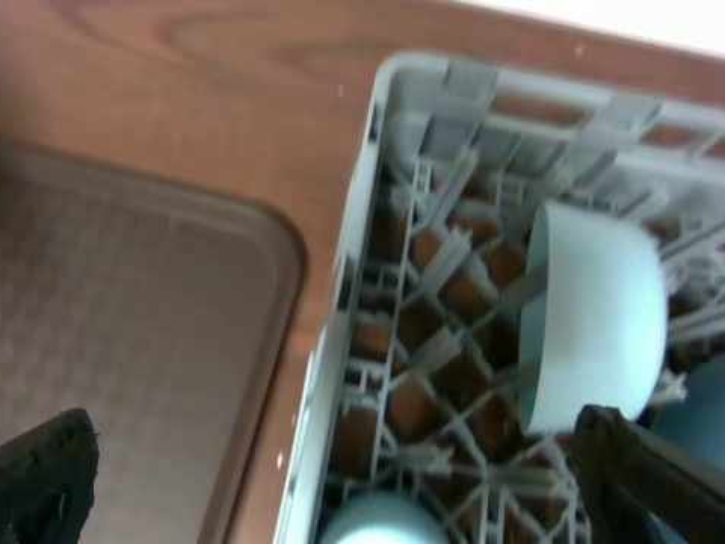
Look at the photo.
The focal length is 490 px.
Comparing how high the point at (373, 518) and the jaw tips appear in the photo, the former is lower.
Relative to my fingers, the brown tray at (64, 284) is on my left.
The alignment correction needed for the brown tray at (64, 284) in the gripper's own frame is 17.2 centimeters left and 7.1 centimeters down.
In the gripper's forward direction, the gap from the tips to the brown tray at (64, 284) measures 21.5 centimeters.
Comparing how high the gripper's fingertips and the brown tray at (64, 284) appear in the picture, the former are lower.
